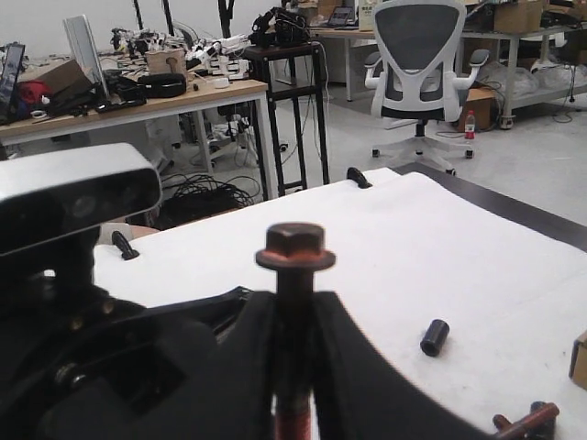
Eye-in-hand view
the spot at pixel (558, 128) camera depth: 9.8 feet.
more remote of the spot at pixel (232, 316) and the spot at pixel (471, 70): The spot at pixel (471, 70).
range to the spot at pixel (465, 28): 10.4 feet.
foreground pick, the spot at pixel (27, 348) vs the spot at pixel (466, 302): The spot at pixel (27, 348).
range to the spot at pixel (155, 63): 5.7 feet.
